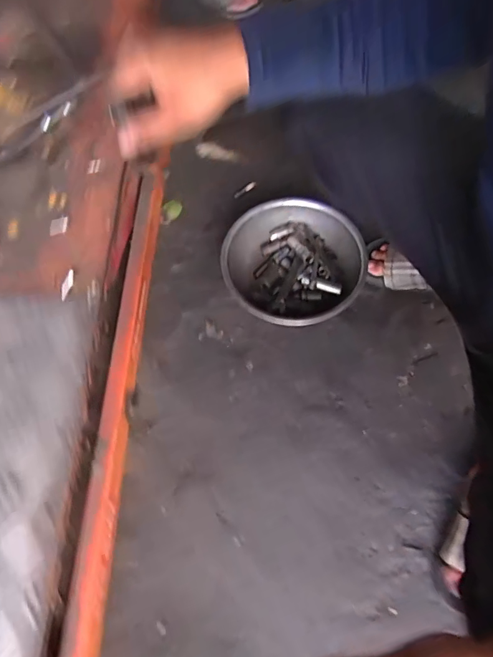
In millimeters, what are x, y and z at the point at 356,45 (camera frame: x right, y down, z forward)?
(107, -274, 420)

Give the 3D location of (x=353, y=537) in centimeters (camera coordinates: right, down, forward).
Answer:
(17.5, 34.3, 71.3)

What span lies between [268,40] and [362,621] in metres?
0.767

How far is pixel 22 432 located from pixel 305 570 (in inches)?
20.91

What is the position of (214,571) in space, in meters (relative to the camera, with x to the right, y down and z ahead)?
(-0.052, 0.388, 0.694)

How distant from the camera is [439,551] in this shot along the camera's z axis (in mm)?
695

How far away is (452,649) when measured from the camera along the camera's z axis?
0.811 feet

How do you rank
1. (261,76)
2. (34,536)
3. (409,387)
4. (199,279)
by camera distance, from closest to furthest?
1. (34,536)
2. (261,76)
3. (409,387)
4. (199,279)

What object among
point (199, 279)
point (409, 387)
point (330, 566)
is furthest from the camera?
point (199, 279)

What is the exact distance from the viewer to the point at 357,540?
711 millimetres

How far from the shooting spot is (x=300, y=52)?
1.341ft

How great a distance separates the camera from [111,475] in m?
0.682

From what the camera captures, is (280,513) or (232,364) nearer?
(280,513)

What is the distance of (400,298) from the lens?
2.807ft

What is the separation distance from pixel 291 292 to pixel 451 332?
12.11 inches

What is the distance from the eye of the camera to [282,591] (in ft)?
2.246

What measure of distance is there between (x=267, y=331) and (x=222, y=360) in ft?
0.331

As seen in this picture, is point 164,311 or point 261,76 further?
point 164,311

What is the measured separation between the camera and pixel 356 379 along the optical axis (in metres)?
0.799

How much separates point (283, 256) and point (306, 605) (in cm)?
61.1

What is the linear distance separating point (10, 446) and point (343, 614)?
0.570 metres

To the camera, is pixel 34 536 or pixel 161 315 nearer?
pixel 34 536

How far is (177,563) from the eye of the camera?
2.286 ft
